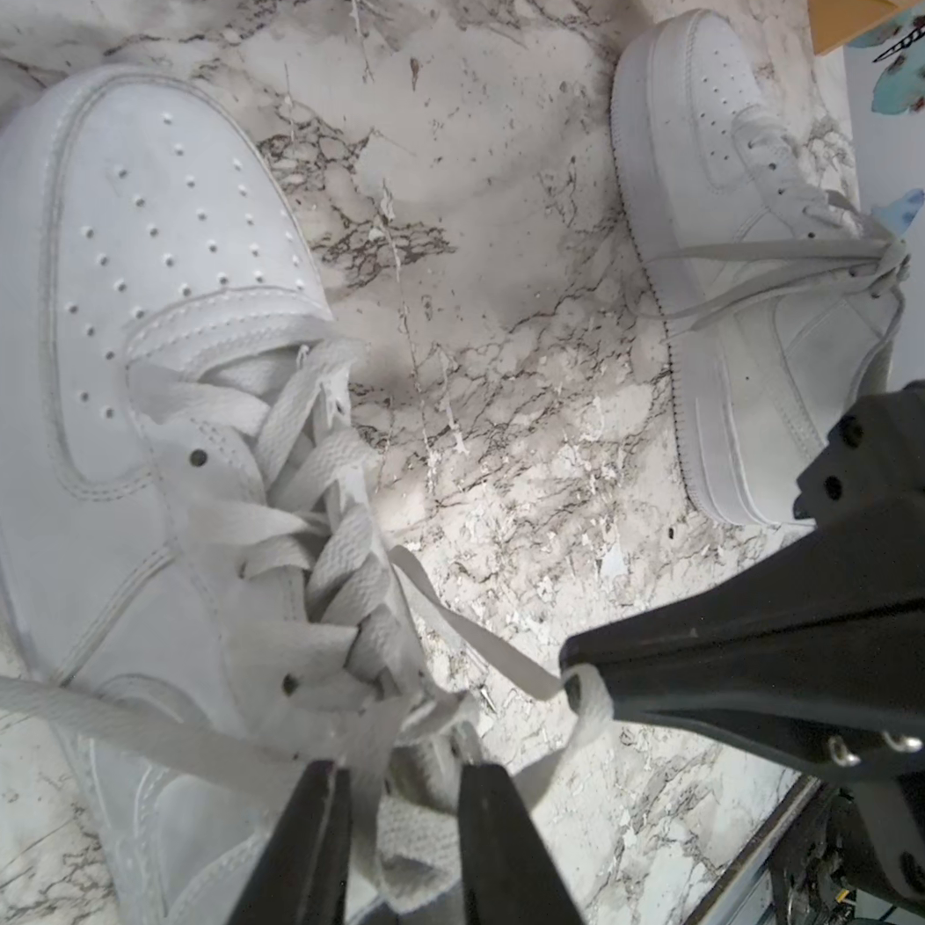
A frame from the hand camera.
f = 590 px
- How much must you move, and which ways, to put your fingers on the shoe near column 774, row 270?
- Estimate: 19.1 cm to the right, 3.0 cm up and 24.9 cm forward.
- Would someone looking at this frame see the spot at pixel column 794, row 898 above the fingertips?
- No.
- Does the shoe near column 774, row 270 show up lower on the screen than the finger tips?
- No.
